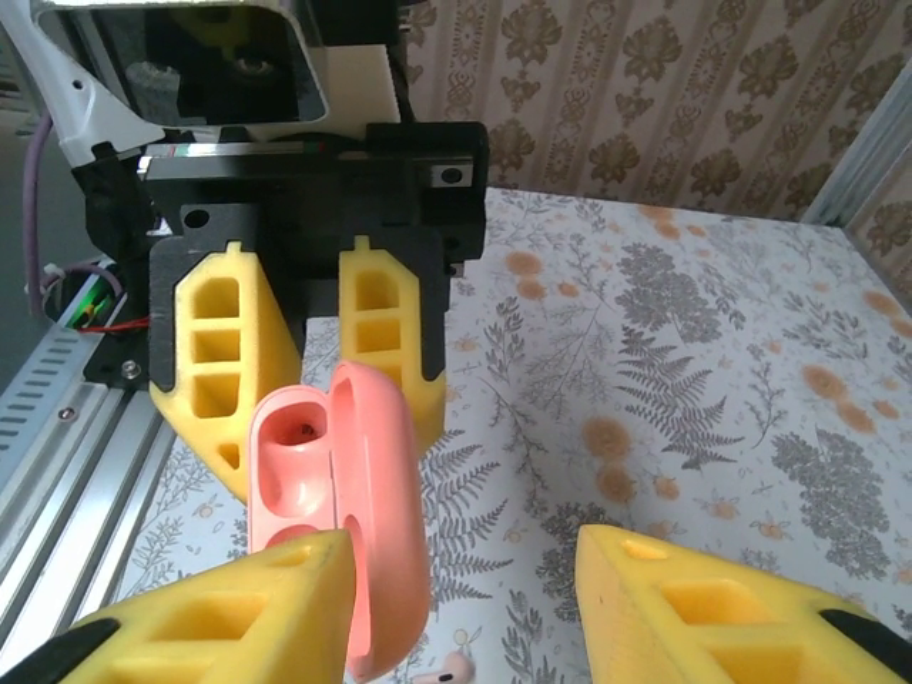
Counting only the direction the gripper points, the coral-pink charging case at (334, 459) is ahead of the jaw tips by 0.028 m.
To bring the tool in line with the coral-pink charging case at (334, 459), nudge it left.
